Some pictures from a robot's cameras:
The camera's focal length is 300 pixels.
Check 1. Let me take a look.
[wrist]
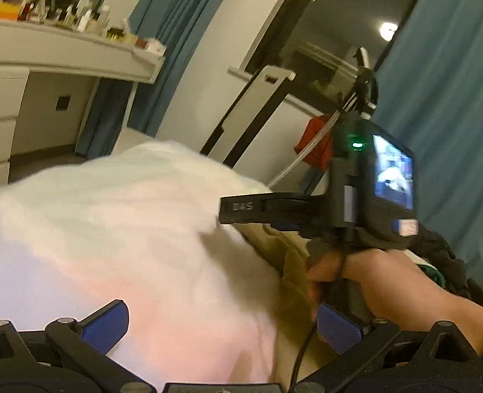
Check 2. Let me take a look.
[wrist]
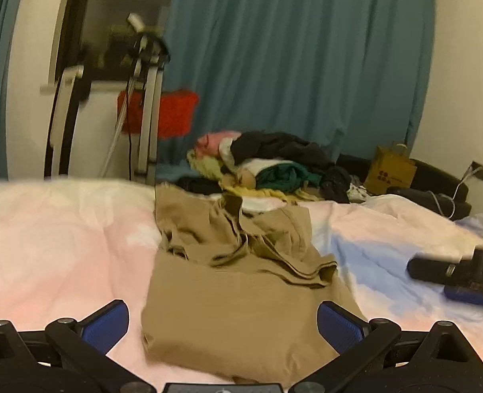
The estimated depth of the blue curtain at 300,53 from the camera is 1.52 m.
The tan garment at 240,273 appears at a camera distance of 0.35 m.
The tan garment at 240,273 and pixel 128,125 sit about 1.01 m from each other.
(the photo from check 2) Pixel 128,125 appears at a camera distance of 1.16 m.
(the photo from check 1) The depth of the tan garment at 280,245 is 0.35 m.
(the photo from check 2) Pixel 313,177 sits 1.34 m from the camera.
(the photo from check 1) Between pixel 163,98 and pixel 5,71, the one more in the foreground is pixel 5,71.
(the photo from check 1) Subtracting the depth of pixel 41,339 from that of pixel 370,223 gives 0.13 m.
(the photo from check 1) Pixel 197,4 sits 1.44 m from the camera.
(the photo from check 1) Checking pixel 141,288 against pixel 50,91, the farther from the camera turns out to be pixel 50,91.
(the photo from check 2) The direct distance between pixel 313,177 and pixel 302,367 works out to 1.16 m.
